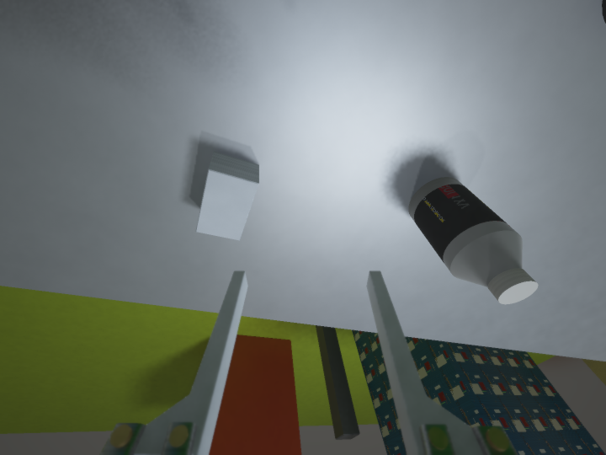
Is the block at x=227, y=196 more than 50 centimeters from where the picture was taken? nope
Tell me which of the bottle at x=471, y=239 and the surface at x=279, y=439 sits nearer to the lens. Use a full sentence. Comparing how far the bottle at x=471, y=239 and the surface at x=279, y=439 are from the camera, the nearer is the bottle at x=471, y=239.
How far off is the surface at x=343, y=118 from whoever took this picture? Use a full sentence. From the lens, the surface at x=343, y=118 is about 23.3 centimeters away.
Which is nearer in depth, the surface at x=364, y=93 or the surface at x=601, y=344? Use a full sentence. For the surface at x=364, y=93 versus the surface at x=601, y=344, closer to the camera is the surface at x=364, y=93.
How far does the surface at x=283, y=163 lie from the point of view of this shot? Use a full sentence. The depth at the surface at x=283, y=163 is 25.4 centimeters.
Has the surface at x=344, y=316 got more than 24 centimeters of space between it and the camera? yep
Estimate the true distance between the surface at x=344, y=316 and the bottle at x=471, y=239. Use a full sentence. The Euclidean distance from the surface at x=344, y=316 to the bottle at x=471, y=239 measures 27.2 centimeters.
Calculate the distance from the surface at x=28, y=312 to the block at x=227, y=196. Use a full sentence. The block at x=227, y=196 lies at a distance from the surface at x=28, y=312 of about 233.6 centimeters.
